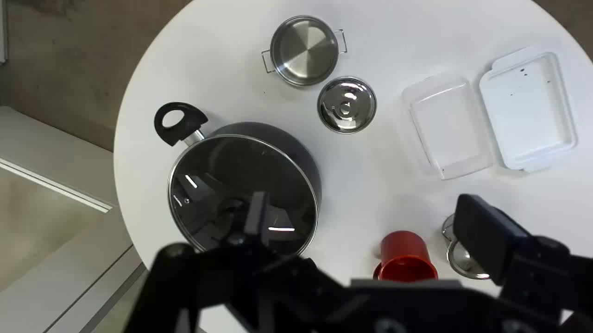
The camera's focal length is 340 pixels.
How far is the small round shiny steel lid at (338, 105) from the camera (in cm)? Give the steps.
True span ≈ 9.4 cm
Opposite edges: (317, 105), (375, 105)
Span in pixels = 375 - 317 = 58 px
Distance from the camera = focal length * true span / span in pixels = 340 * 9.4 / 58 = 55.1 cm
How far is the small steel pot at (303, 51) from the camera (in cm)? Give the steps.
True span ≈ 10.5 cm
Opposite edges: (272, 35), (335, 66)
Span in pixels = sqrt((335 - 272)^2 + (66 - 35)^2) = 70 px
Distance from the camera = focal length * true span / span in pixels = 340 * 10.5 / 70 = 51.0 cm
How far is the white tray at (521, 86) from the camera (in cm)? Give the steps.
True span ≈ 18.0 cm
Opposite edges: (513, 53), (547, 166)
Span in pixels = sqrt((547 - 513)^2 + (166 - 53)^2) = 118 px
Distance from the camera = focal length * true span / span in pixels = 340 * 18.0 / 118 = 51.9 cm
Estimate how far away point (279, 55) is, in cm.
52.7
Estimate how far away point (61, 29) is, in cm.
141.6
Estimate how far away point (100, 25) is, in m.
1.378
